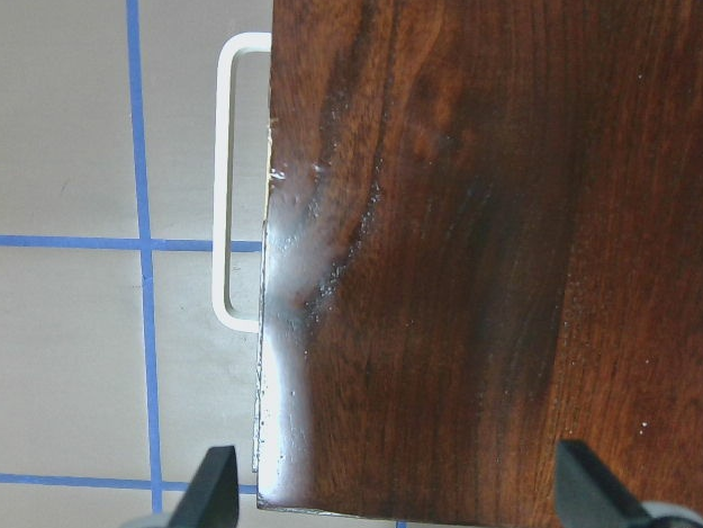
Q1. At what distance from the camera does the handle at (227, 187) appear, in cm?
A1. 29.9 cm from the camera.

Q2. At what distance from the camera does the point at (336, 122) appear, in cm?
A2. 23.8 cm from the camera.

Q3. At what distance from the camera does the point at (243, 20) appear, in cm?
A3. 43.0 cm from the camera.

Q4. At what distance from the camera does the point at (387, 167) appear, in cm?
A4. 24.1 cm from the camera.

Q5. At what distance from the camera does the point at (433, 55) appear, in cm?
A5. 23.1 cm from the camera.

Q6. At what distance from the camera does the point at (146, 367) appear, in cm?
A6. 48.4 cm from the camera.

